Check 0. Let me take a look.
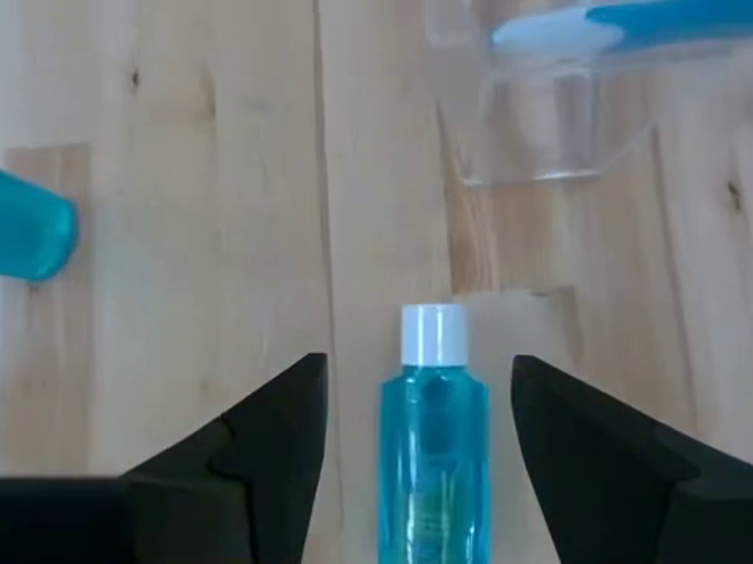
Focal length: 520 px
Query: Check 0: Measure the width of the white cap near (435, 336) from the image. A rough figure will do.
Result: 21 mm.
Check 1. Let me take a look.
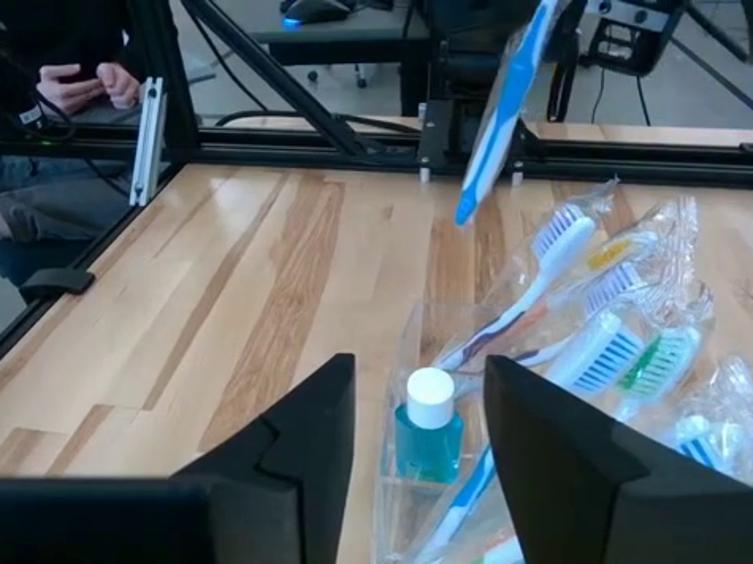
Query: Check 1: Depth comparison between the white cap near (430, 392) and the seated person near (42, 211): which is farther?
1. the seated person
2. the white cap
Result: 1. the seated person
